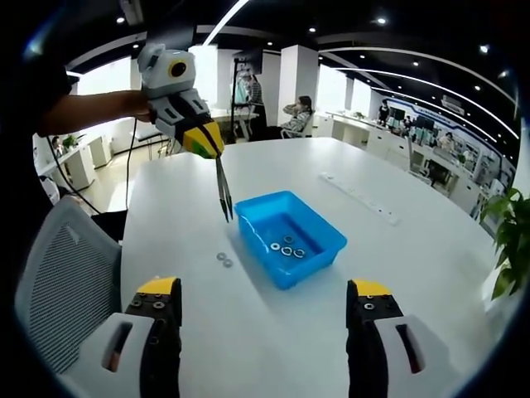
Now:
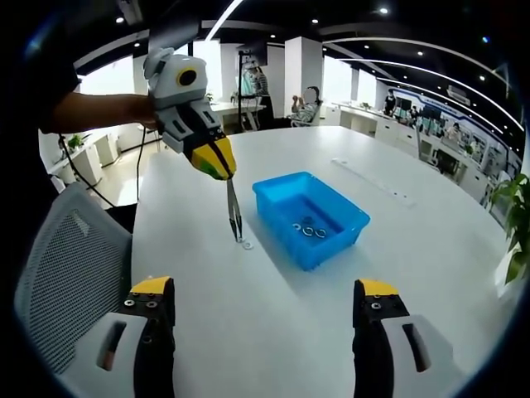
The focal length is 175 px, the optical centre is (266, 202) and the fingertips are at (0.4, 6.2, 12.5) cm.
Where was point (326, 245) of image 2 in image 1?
[303, 266]
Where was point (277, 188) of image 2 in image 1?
[258, 207]
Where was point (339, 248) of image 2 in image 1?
[317, 268]
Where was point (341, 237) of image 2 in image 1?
[319, 258]
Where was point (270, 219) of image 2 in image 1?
[250, 239]
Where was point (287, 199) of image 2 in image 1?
[269, 218]
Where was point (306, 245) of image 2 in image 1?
[283, 267]
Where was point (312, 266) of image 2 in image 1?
[288, 286]
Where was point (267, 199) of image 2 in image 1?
[248, 219]
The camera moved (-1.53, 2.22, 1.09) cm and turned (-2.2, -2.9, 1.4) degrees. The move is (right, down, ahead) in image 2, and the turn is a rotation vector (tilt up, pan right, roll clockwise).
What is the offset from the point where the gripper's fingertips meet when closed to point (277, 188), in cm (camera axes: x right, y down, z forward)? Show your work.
In image 1: (258, 207)
Lens distortion: small
Corrected for the turn = (258, 207) rotated by (2.2, 2.9, -1.4) degrees = (267, 200)
Parallax in y = 200 − 188 = 12 px
Pixels from centre = 200 − 202 = -2 px
Depth = (focal length × move down − pixels from centre × move ahead) / parallax = (175 × 2.22 − (-2) × 1.09) / 12 = (388.5 − (-2.18)) / 12 = 390.68 / 12 = 32.6 cm
Right of the camera = (x − centre x) × depth / focal length = (277 − 266) × 32.6 / 175 = 2.0 cm
Down from the camera = (y − centre y) × depth / focal length = (188 − 202) × 32.6 / 175 = -2.6 cm
Offset = (right, down, depth) − fingertips = (2.0, -2.6, 32.6) − (0.4, 6.2, 12.5) = (1.6, -8.8, 20.1) cm
Between the fingers? no
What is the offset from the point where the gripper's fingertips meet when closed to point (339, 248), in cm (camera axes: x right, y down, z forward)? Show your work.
In image 1: (317, 268)
Lens distortion: too large to triangulate
Depth ≈ 22.4 cm
Right of the camera ≈ 10.3 cm
Down from the camera ≈ 6.4 cm
Offset = (right, down, depth) − fingertips = (10.3, 6.4, 22.4) − (0.4, 6.2, 12.5) = (9.9, 0.2, 9.9) cm
Between the fingers? no
